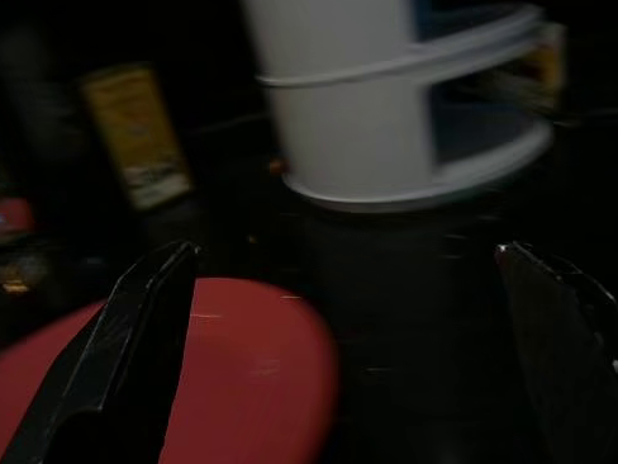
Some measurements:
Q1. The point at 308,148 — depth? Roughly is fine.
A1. The depth is 41 centimetres.

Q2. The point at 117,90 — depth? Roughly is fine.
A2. The depth is 50 centimetres.

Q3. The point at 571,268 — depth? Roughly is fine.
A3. The depth is 9 centimetres.

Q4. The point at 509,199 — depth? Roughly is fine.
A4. The depth is 36 centimetres.

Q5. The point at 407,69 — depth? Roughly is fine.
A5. The depth is 34 centimetres.

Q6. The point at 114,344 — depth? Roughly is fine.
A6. The depth is 7 centimetres.

